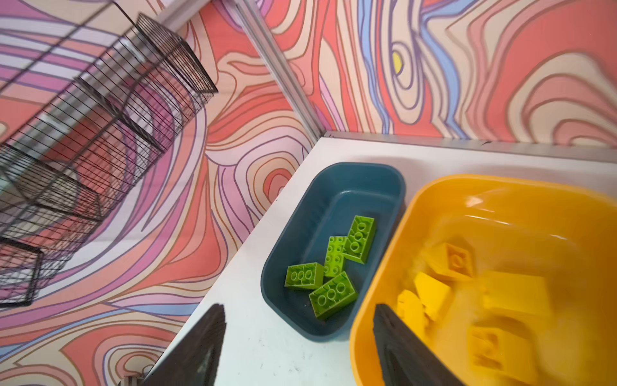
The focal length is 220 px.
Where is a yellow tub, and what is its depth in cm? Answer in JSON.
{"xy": [530, 227], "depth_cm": 23.7}
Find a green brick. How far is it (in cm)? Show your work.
Pixel: (335, 294)
Opposite edges: (313, 308), (352, 284)
Apparent size = √((352 − 313)² + (308 − 284)²) = 46 px
Actual size ≈ 6.5 cm
Distance = focal length × actual size ÷ apparent size = 220 × 6.5 ÷ 46 = 31.1 cm
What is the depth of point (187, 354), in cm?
6.5
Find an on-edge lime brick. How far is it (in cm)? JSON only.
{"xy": [305, 275], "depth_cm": 33.5}
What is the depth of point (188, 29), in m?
0.415
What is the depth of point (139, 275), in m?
0.462
